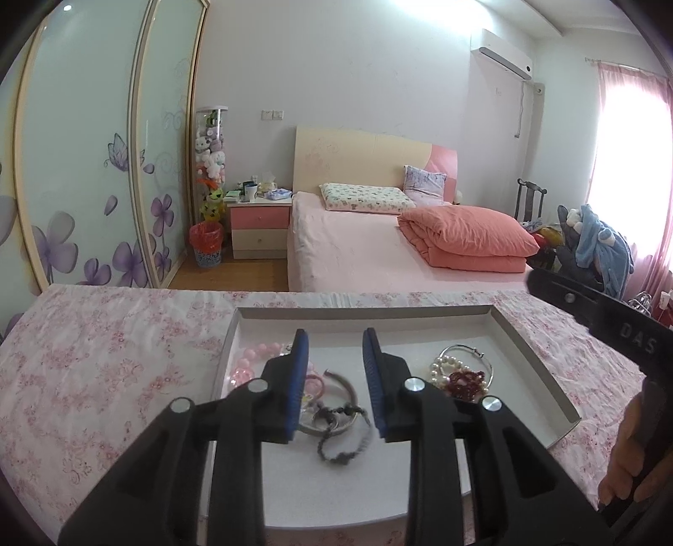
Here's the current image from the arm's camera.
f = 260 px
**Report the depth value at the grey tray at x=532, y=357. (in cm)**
I'd say 22.6 cm.

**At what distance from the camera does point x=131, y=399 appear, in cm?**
About 16.5 cm from the camera.

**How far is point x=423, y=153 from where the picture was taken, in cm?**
I'd say 202.7 cm.

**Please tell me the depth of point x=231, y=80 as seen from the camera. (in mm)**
That's 1506 mm.

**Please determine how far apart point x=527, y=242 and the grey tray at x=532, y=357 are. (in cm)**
About 123.3 cm apart.

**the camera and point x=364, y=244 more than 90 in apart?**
No

